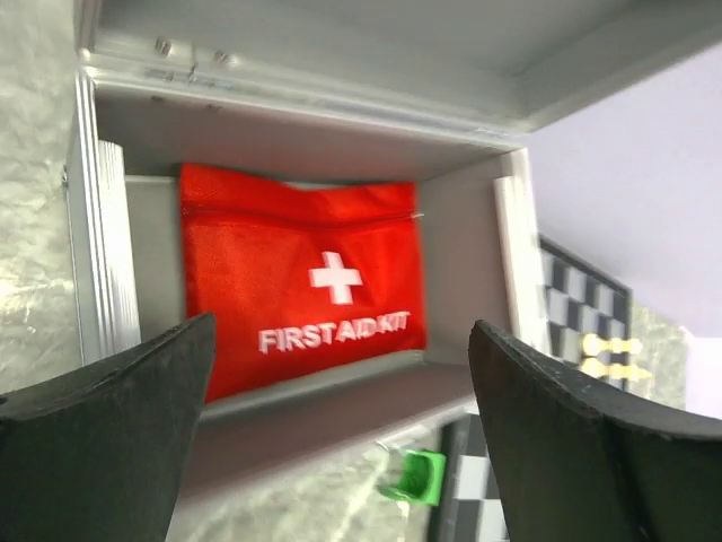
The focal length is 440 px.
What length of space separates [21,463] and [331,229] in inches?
9.90

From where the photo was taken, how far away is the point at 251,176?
28.0 centimetres

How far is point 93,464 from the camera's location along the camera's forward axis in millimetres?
82

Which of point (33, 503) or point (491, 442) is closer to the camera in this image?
point (33, 503)

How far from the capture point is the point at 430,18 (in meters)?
0.212

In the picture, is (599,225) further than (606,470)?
Yes

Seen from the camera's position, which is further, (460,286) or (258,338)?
(460,286)

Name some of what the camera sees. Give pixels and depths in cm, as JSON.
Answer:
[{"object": "pouch", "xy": [299, 288], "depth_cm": 27.7}]

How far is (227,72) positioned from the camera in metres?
0.182

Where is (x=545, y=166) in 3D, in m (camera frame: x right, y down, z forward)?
(0.159, -0.092, 0.375)

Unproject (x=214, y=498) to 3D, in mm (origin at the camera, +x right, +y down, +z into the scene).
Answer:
(-54, 84, 164)

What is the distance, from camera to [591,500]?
7.1 centimetres

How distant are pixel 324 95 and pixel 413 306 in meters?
0.178

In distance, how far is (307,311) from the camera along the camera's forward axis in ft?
0.910

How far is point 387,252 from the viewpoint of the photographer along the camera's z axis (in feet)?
1.075

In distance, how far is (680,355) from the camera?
73.7cm

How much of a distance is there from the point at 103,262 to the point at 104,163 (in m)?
0.036

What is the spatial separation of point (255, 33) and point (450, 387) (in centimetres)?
21.7
